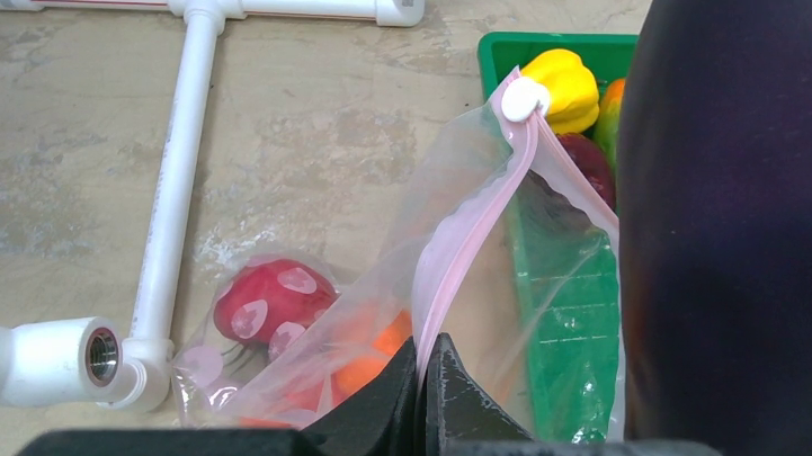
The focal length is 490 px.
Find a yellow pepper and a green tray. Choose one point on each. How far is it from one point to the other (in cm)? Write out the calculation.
Yellow pepper: at (555, 70), depth ~ 41.1 cm
Green tray: at (572, 347), depth ~ 38.2 cm
Gap across the image ~ 23.1 cm
Depth gap = 41.1 - 38.2 = 2.9 cm
Total distance = sqrt(gap across the image**2 + depth gap**2) = sqrt(23.1**2 + 2.9**2) = 23.3 cm
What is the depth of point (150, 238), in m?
0.365
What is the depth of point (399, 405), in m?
0.089
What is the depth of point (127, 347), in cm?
33.1
